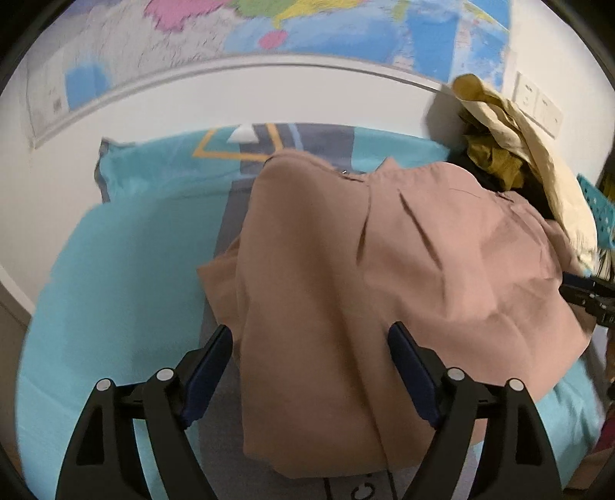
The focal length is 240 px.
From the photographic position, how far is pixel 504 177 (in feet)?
0.824

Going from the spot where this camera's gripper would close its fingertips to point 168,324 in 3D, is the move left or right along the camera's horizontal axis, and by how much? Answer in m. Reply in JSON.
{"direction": "left", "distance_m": 0.089}

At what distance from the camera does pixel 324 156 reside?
12.72 inches

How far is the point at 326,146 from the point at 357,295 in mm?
273

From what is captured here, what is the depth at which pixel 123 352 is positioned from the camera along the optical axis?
0.369 feet

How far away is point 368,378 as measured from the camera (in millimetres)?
96

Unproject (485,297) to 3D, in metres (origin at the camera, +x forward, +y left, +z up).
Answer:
(0.138, -0.131, -0.026)

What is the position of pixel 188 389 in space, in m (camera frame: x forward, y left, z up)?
(0.064, 0.039, -0.042)

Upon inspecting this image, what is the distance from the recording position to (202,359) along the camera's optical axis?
0.079m

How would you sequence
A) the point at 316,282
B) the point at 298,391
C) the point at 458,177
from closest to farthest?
the point at 298,391, the point at 316,282, the point at 458,177

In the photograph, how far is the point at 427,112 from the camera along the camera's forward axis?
11.38 inches

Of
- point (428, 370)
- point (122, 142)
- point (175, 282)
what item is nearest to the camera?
point (428, 370)

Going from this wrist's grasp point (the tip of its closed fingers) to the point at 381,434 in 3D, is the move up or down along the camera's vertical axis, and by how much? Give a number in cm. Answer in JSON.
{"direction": "down", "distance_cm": 4.3}

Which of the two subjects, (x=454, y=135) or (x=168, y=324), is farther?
(x=454, y=135)

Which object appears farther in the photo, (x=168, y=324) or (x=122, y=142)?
(x=122, y=142)

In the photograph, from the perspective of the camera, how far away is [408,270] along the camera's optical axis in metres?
0.137

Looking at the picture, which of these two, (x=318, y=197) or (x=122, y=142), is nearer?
(x=318, y=197)

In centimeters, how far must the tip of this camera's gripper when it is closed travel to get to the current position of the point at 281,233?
5.3

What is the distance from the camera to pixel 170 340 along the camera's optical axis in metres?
0.125

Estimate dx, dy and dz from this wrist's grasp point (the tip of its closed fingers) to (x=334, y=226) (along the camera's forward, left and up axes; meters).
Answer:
(0.002, -0.016, 0.055)

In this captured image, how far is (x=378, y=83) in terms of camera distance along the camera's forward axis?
25.9 cm

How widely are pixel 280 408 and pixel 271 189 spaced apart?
0.410 ft

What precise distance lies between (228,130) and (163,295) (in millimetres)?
254

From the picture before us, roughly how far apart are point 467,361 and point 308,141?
1.054 feet

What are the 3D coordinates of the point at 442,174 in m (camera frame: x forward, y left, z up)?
(0.187, -0.128, 0.083)

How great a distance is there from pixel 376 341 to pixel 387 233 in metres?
0.074

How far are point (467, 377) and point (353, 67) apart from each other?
1.172 ft
